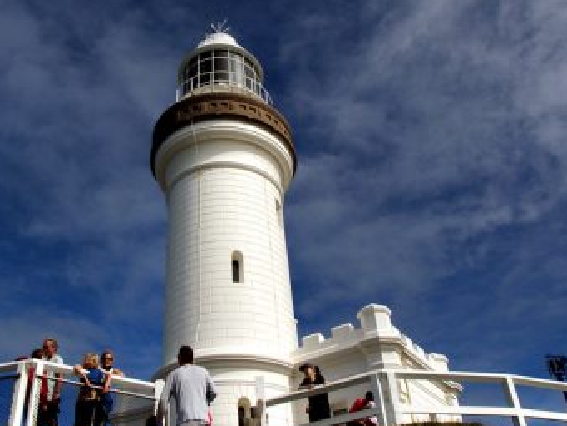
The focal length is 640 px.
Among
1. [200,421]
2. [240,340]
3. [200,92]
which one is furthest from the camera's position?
[200,92]

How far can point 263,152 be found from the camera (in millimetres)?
18943

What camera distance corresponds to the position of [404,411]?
1028cm

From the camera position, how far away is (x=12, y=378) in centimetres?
1026

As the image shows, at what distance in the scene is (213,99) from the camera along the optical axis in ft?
59.8

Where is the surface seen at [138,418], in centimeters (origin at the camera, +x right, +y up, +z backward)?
(-364, -514, -1630)

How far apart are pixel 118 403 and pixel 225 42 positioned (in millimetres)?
11691

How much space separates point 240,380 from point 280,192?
6364 millimetres

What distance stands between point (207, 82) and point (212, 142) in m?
3.09

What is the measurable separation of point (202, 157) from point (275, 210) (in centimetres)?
260

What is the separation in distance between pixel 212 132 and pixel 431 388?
31.2ft

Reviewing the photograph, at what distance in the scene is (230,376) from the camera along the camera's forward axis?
15086 mm

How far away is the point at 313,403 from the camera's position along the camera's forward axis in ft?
38.6

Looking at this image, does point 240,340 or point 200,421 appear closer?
point 200,421

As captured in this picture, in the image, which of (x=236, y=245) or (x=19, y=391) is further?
(x=236, y=245)

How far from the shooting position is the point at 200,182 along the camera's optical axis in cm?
1780

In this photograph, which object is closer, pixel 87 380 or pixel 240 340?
pixel 87 380

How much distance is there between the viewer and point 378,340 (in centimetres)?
1552

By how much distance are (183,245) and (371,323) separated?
533cm

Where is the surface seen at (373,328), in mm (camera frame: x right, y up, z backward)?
(2181, -2804, -15786)

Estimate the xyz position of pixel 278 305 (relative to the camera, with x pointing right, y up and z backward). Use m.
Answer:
(-0.14, -2.41, -16.97)

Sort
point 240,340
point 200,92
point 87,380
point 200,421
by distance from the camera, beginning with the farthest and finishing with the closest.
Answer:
1. point 200,92
2. point 240,340
3. point 87,380
4. point 200,421

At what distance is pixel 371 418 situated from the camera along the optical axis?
1133cm
